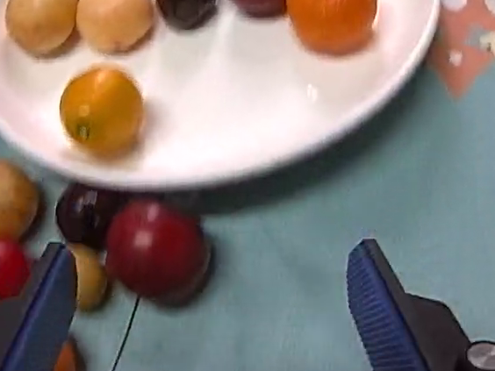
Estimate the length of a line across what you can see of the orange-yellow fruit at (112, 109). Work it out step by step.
Actual span ≈ 3.9 cm
Endpoints: (65, 133), (141, 95)
Apparent span = sqrt((141 - 65)^2 + (133 - 95)^2) = 85 px
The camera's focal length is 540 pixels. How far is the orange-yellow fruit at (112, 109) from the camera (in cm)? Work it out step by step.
Distance = focal length * actual span / apparent span = 540 * 3.9 / 85 = 24.8 cm
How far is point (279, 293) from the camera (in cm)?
20.5
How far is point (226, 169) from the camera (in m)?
0.203
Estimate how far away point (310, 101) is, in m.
0.250
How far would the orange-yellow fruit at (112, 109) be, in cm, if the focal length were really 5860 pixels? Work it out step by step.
Distance = focal length * actual span / apparent span = 5860 * 3.9 / 85 = 268.9 cm
